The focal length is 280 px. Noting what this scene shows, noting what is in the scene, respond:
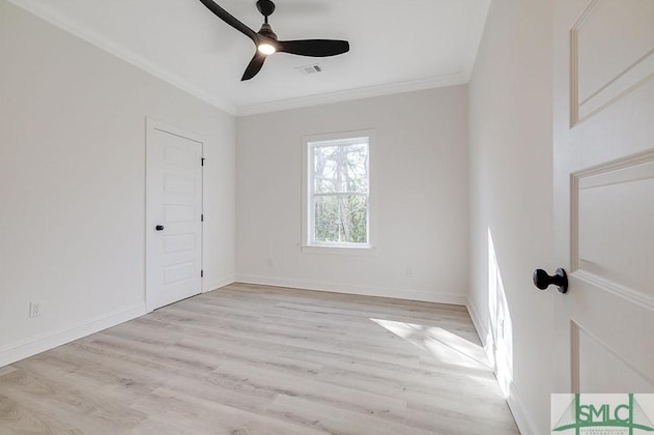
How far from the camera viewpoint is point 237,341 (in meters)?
2.45

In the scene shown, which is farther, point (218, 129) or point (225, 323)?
point (218, 129)

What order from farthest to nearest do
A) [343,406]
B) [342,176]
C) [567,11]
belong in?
1. [342,176]
2. [343,406]
3. [567,11]

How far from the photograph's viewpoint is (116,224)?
9.35ft

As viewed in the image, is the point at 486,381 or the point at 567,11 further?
the point at 486,381

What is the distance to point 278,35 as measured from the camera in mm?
2658

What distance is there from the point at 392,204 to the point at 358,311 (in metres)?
1.44

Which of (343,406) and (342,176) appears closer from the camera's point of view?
(343,406)

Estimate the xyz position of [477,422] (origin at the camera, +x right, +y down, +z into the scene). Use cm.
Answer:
(80, 110, 150)

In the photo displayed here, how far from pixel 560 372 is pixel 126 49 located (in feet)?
13.3

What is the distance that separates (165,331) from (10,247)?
52.5 inches

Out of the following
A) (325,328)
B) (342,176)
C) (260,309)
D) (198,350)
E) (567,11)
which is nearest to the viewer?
(567,11)

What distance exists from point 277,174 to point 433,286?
273 centimetres

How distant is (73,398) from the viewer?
5.59 feet

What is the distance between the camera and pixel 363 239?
397cm

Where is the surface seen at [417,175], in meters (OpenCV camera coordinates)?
(1.15, -0.54, 3.60)

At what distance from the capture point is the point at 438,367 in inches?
80.4

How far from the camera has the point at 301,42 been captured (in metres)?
2.30

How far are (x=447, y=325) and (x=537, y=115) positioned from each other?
2177mm

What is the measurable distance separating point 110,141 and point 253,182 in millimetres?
1959

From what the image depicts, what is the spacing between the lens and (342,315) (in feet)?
10.1

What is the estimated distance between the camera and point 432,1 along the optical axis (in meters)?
2.22

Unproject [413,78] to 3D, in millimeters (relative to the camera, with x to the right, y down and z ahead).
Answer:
(1062, -1725, 3470)
